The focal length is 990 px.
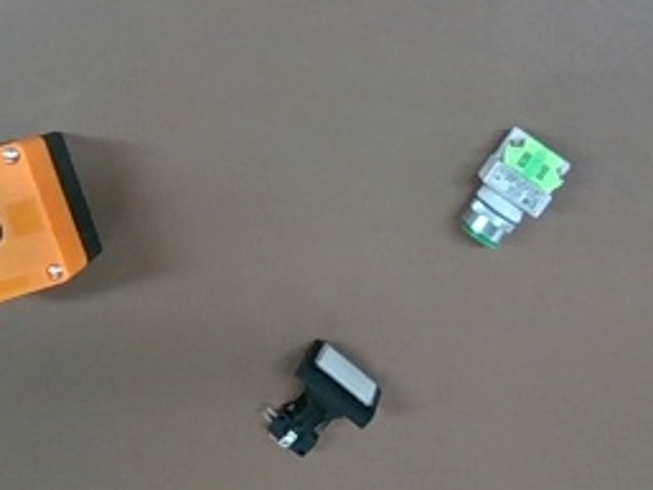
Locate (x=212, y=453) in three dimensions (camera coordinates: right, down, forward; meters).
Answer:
(-0.068, 0.124, 0.604)

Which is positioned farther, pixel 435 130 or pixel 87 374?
pixel 87 374

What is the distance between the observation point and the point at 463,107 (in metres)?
0.549

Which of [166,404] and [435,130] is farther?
[166,404]

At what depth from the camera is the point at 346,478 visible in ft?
1.976

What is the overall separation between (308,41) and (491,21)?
10.2cm

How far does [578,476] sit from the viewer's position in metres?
0.594

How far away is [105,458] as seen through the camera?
608 millimetres

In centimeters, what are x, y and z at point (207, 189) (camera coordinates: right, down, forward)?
(-6.8, -3.3, 56.8)

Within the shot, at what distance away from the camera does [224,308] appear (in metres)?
0.583

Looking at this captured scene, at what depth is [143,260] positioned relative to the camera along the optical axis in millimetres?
580

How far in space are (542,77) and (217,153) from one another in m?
0.189

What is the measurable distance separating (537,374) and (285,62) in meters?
0.234

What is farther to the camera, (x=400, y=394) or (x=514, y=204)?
(x=400, y=394)

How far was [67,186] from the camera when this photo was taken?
552 mm

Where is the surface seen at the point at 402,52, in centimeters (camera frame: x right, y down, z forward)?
(4.3, -10.8, 54.4)

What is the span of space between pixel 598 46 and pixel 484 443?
24.2 centimetres

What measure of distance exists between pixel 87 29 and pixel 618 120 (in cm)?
30.3

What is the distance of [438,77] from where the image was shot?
0.546 meters

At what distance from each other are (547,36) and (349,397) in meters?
0.230

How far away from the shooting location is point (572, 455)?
59.1 centimetres
